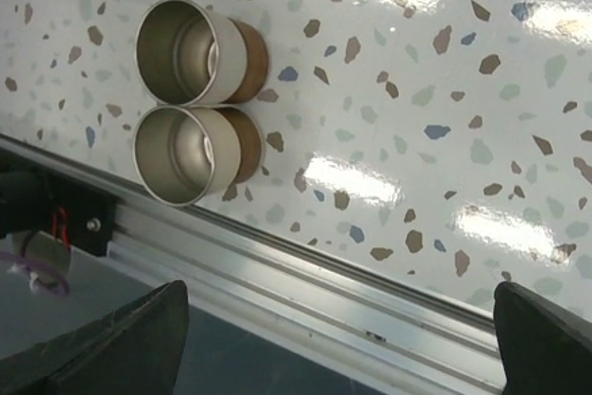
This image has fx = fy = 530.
depth from camera for the tan cup at [200, 57]
Maybe 0.453 m.
Would lining up on the tan cup at [200, 57] mean heading right?
No.
